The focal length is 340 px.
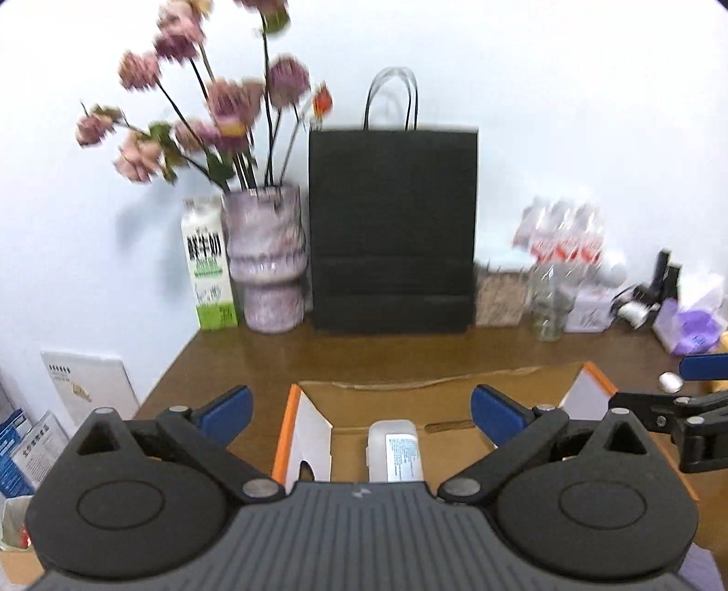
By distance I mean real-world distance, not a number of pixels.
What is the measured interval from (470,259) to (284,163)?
0.350 m

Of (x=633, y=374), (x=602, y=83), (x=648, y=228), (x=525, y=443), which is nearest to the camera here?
(x=525, y=443)

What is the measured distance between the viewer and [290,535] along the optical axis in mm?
46

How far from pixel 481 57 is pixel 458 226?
0.341m

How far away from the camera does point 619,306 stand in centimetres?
59.3

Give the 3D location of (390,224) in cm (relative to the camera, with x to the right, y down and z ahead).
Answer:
(3.9, -10.7, 51.1)

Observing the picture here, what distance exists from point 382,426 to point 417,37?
616mm

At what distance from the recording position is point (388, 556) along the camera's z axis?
4.2 cm

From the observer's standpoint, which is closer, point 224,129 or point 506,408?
point 506,408

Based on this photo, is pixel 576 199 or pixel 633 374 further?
pixel 576 199

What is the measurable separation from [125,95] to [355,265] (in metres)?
0.625

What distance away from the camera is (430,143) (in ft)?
1.525

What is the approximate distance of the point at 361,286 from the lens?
54.4 cm

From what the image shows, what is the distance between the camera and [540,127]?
1.769 feet

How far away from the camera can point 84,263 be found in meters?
0.649

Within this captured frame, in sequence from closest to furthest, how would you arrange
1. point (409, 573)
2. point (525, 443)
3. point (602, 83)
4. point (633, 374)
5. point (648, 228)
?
point (409, 573)
point (525, 443)
point (633, 374)
point (602, 83)
point (648, 228)

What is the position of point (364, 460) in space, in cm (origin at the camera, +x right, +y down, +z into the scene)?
(0.1, 16.6, 31.7)

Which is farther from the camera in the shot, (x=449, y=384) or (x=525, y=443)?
(x=449, y=384)

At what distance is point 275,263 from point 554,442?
1.619 feet

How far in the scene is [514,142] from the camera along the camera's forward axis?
1.821ft

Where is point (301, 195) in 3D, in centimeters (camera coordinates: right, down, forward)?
(-10.8, -17.3, 57.2)

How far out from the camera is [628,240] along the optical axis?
61.2 centimetres

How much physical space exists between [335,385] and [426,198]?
1.013 feet
